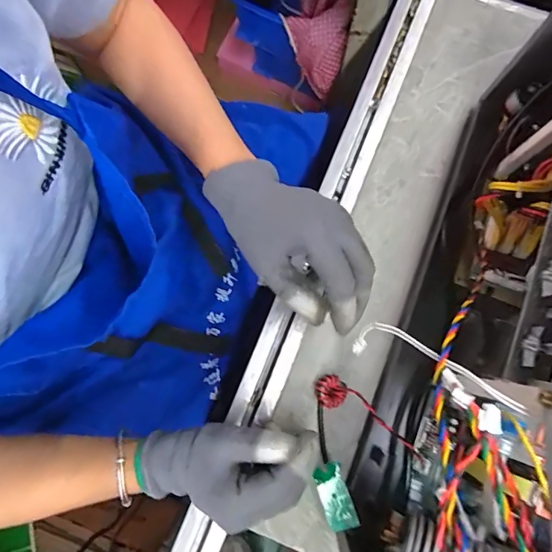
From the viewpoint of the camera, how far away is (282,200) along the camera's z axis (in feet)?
1.048

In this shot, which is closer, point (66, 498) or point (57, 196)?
point (57, 196)

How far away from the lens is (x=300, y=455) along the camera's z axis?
31.9 cm

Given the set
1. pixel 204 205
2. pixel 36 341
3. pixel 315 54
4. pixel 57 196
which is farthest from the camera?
pixel 315 54

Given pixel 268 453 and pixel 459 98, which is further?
pixel 459 98

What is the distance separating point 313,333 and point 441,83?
0.302 metres

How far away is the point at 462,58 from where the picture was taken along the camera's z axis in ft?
1.515

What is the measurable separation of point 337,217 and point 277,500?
0.209 metres

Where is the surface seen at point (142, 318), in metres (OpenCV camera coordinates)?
(-0.141, 0.044, 0.442)

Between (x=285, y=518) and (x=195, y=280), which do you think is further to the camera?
(x=195, y=280)

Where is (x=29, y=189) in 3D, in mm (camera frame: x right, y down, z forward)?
(-146, -51, 249)

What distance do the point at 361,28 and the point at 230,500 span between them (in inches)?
21.81

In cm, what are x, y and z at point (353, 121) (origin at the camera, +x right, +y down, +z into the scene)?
(8.2, -16.3, 44.6)

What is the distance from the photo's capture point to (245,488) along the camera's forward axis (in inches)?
12.09

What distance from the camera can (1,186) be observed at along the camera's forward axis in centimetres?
22.8

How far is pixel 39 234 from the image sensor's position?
0.274m

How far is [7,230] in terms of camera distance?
0.240 m

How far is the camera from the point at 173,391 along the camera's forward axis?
1.570 feet

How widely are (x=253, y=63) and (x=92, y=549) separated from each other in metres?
0.904

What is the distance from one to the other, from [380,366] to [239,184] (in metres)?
0.218

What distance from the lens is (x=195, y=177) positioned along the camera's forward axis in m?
0.514

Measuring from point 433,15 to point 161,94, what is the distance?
33.2 cm

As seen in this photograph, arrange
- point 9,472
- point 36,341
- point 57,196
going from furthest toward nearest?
1. point 9,472
2. point 57,196
3. point 36,341
